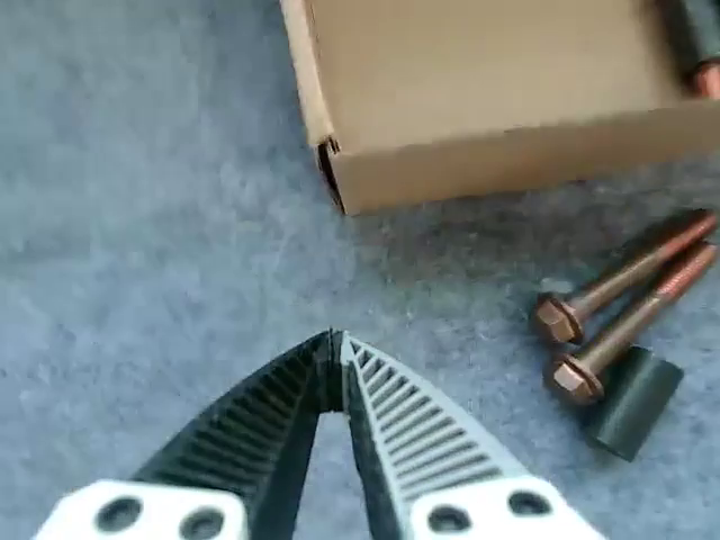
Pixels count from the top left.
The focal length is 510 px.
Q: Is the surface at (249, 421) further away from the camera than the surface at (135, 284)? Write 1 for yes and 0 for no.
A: 0
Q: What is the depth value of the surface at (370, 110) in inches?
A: 7.5 in
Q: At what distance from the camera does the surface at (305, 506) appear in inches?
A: 6.7 in
